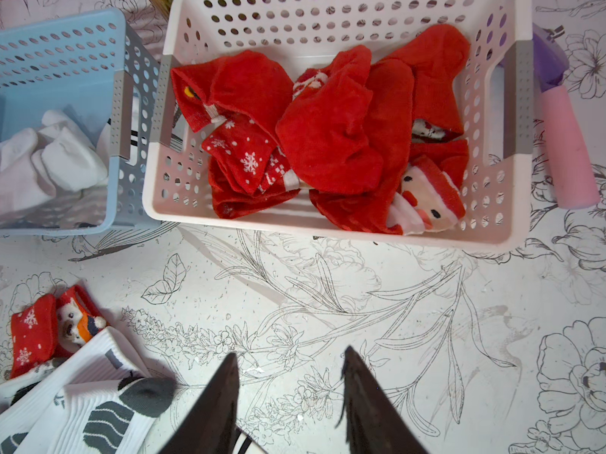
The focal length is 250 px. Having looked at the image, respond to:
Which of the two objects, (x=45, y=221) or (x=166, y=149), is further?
(x=45, y=221)

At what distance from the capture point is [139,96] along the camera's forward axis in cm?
25.6

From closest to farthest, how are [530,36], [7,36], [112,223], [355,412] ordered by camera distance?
1. [355,412]
2. [530,36]
3. [112,223]
4. [7,36]

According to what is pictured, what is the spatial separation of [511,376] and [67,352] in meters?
0.47

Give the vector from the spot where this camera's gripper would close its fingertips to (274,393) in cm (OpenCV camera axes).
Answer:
(-2.7, 11.4, 17.4)

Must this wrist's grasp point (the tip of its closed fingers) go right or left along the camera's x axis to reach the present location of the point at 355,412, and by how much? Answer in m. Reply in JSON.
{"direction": "right", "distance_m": 0.021}

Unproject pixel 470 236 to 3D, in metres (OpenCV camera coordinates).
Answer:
(0.141, 0.007, 0.225)

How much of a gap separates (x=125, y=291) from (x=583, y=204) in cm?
47.1

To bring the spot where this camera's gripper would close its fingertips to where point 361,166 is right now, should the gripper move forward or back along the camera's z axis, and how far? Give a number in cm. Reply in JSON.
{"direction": "forward", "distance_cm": 11.3}

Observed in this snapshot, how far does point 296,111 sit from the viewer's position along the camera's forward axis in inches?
8.47

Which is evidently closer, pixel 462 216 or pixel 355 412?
pixel 355 412

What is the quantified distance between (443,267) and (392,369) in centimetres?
10.6

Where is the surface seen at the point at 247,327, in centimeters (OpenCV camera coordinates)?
(-6.1, 10.3, 28.0)

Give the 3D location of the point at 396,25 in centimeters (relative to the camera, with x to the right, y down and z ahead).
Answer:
(9.0, -18.3, 25.0)

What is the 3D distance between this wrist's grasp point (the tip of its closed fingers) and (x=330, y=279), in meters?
0.18

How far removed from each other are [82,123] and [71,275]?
19.0 cm

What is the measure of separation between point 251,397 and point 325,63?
1.156 feet

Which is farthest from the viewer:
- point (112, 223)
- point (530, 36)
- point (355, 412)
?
point (112, 223)

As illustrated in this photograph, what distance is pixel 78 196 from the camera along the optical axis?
12.08 inches

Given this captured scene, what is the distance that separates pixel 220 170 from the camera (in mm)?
257

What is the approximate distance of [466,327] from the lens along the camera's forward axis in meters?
0.25

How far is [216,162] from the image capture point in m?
0.26

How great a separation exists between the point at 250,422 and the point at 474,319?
0.806ft

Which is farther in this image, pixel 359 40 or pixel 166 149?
pixel 359 40

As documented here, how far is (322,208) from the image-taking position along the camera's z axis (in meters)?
0.25

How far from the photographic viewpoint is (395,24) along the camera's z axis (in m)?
0.25

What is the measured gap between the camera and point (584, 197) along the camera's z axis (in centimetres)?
22.8
